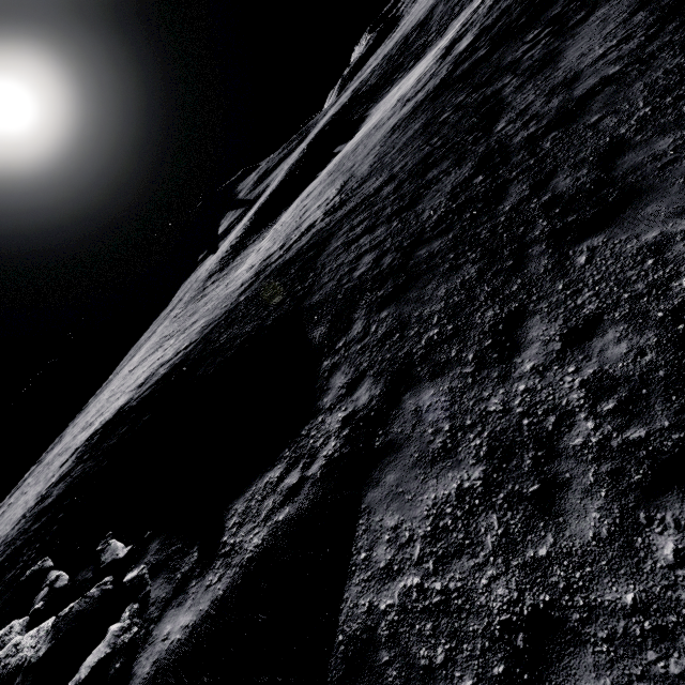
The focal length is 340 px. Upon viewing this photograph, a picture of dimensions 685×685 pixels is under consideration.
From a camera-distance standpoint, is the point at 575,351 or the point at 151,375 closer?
the point at 575,351

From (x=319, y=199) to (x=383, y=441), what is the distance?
646 inches

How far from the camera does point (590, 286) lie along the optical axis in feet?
17.0

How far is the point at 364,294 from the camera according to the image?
9195 millimetres

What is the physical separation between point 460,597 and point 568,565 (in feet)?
4.01

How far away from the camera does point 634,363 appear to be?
4.21 metres

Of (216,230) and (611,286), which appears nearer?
(611,286)

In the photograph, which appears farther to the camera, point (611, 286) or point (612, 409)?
point (611, 286)

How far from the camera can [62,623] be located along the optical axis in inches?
279

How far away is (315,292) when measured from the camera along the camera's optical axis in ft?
36.6

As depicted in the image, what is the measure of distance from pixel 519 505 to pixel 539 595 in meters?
0.87

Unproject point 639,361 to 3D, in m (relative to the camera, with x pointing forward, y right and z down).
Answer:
(4.19, 3.63, 0.23)

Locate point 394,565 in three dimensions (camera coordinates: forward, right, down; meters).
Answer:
(4.59, 0.70, 2.99)

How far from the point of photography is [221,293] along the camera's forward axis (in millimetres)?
19844

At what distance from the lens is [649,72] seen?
7211mm

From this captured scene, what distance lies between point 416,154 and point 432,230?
5.94 m

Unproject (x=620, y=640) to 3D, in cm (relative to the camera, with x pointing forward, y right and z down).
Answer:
(299, 242, 260)

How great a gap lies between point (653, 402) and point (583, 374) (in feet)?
2.56

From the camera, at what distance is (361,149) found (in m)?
19.9

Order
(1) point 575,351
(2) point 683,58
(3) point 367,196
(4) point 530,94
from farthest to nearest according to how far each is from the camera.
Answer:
(3) point 367,196 > (4) point 530,94 > (2) point 683,58 > (1) point 575,351

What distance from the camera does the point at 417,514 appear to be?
15.8 ft

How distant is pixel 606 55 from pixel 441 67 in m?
12.3

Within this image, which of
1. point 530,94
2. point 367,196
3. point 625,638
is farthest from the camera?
point 367,196
